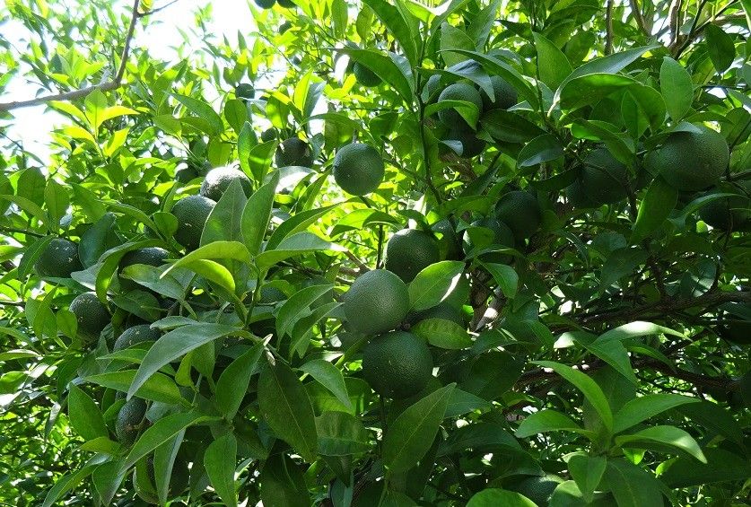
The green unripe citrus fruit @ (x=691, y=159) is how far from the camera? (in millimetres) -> 717 millimetres
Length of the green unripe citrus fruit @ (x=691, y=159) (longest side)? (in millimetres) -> 59 millimetres
